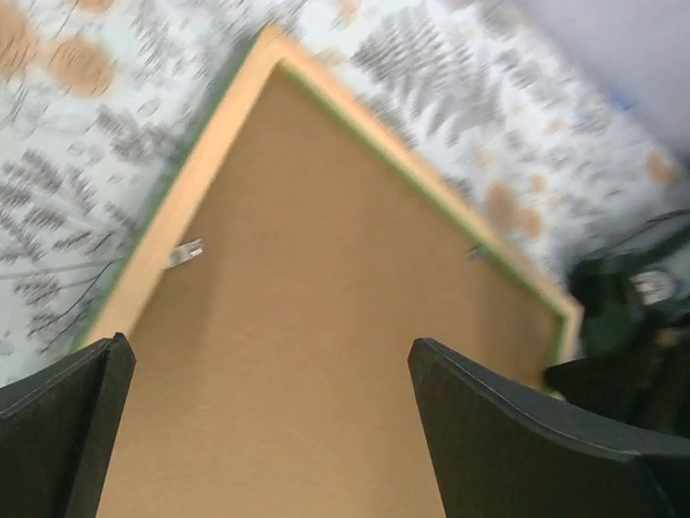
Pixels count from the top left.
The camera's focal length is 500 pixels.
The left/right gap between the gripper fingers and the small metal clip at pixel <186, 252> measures 42 millimeters left.
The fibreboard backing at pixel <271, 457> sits 130 millimeters from the gripper's fingertips.
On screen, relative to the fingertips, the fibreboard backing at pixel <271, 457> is lower.
